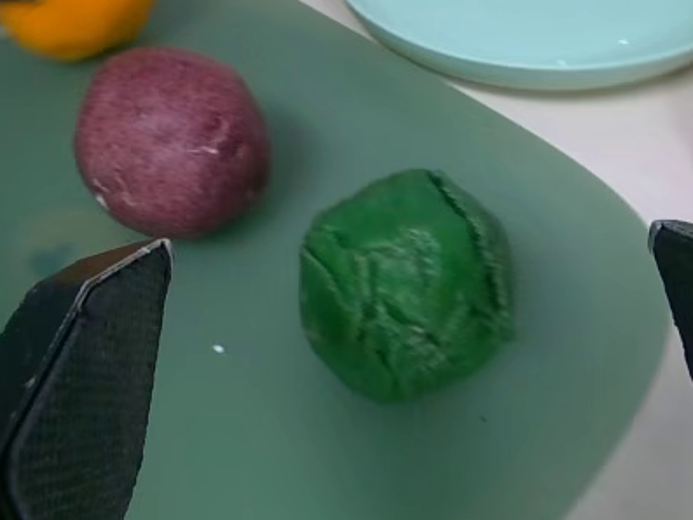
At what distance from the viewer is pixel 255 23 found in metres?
0.309

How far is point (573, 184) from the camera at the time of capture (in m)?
0.232

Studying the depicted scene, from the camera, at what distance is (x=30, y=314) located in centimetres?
7.2

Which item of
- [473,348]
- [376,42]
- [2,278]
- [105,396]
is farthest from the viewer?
[376,42]

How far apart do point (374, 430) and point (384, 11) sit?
0.653 ft

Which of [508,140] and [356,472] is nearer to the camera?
[356,472]

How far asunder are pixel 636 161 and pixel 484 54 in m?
0.080

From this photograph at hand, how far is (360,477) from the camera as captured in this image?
0.179m

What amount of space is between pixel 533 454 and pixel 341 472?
4.9cm

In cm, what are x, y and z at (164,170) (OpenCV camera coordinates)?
(-5.1, -2.6, 19.4)

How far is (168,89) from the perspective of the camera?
0.650 feet

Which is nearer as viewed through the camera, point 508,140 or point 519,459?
point 519,459

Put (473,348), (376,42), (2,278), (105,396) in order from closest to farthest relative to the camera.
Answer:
1. (105,396)
2. (473,348)
3. (2,278)
4. (376,42)

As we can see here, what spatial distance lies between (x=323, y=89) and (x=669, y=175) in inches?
5.23

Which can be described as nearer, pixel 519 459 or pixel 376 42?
pixel 519 459

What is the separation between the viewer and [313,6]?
1.053 feet

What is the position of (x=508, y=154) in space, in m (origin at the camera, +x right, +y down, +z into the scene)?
(0.058, -0.038, 0.245)

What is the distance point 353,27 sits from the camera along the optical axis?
30.8cm

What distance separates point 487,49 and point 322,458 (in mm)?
185

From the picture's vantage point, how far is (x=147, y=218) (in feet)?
0.662

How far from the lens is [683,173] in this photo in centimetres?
23.3

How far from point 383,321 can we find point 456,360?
2.1cm

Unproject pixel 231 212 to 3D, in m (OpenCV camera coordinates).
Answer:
(-0.035, -0.015, 0.207)
